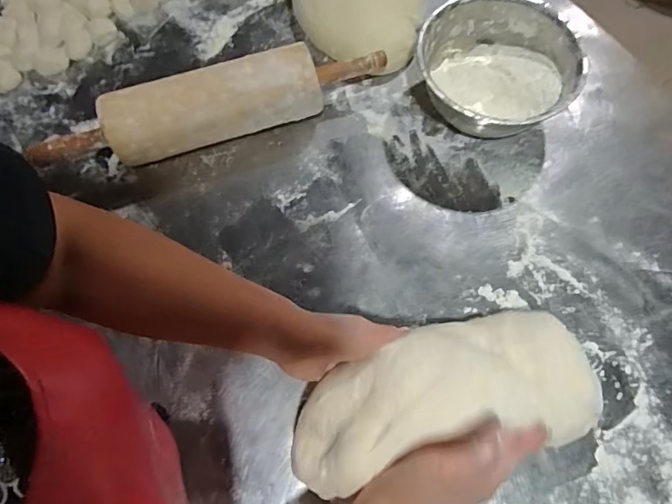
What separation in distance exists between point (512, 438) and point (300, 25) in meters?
0.531

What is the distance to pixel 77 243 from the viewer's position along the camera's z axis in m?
0.292

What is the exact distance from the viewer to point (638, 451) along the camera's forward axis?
42.9 centimetres

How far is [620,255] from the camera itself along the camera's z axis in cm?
49.5

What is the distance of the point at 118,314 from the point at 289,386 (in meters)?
0.206

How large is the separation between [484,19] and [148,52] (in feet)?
1.388

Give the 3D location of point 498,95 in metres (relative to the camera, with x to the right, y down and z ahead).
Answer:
(0.198, -0.191, 0.539)

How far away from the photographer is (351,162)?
1.791 feet

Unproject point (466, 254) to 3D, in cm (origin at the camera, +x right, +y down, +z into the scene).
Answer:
(14.9, 0.3, 50.5)

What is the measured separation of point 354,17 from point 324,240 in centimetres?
27.6

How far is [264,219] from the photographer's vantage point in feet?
1.715

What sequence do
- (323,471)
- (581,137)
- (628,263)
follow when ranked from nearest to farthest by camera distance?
(323,471) < (628,263) < (581,137)

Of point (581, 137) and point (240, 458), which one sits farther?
point (581, 137)

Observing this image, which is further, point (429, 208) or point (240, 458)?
point (429, 208)

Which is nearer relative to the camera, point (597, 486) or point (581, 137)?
point (597, 486)

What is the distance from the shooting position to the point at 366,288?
496 millimetres

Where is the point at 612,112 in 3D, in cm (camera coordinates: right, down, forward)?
(34.4, -17.4, 54.4)

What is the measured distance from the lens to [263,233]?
1.693 ft

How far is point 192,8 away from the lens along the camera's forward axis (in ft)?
1.970

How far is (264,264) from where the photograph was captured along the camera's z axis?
503 millimetres

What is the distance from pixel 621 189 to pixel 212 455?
21.09 inches

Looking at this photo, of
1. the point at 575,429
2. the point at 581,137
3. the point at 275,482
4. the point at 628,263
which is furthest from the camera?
the point at 581,137

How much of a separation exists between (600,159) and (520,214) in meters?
0.125
